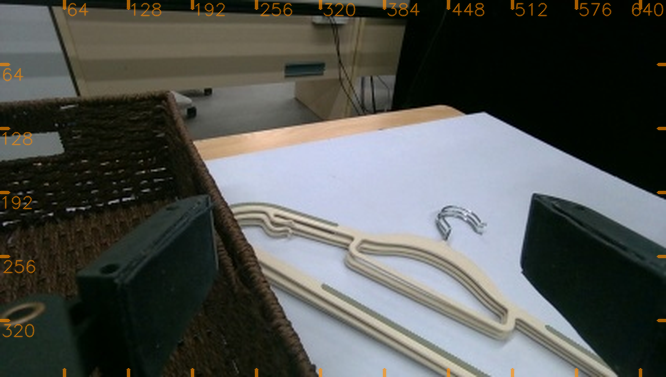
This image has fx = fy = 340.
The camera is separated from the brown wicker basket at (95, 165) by 0.321 m.
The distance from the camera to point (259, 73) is 1.532 m.
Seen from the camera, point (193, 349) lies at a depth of 0.239 m.
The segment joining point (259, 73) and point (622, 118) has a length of 1.315 m.
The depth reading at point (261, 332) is 0.159 m.
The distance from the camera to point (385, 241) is 0.353 m.
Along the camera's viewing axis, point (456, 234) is 0.389 m out.
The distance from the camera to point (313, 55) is 1.616 m.
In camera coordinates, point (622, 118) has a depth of 0.910 m.
